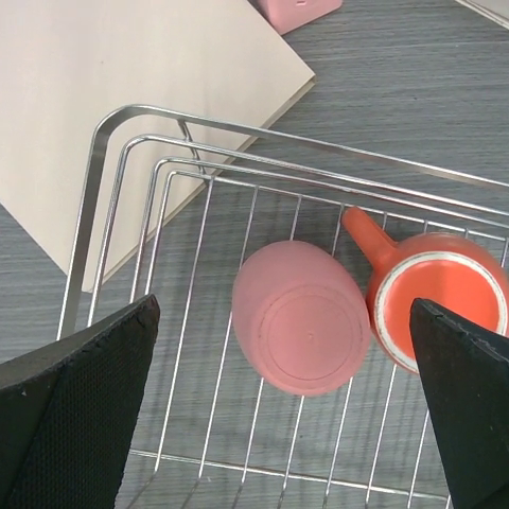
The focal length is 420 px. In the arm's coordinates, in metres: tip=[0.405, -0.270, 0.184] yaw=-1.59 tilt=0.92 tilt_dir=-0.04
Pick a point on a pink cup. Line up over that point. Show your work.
Pink cup: at (302, 331)
Going straight down, the gripper lands at: (287, 301)
Offset right in the picture ≈ 0.007 m
Offset up in the picture ≈ -0.013 m
Picture right, in the arm's axes = (cos(yaw), sin(yaw)) = (cos(-1.59), sin(-1.59)) = (-0.019, -1.000)
Picture up, in the arm's axes = (-sin(yaw), cos(yaw)) = (1.000, -0.019)
Move = offset right × picture right + offset up × picture up = 0.007 × (-0.019, -1.000) + (-0.013) × (1.000, -0.019) = (-0.013, -0.007) m
Goal = tip + move = (0.405, -0.270) + (-0.013, -0.007) = (0.392, -0.277) m
Length of the move = √((-0.013)² + (-0.007)²) = 0.015 m
Lined up to begin with (within 0.02 m)? 0.015 < 0.02, so yes
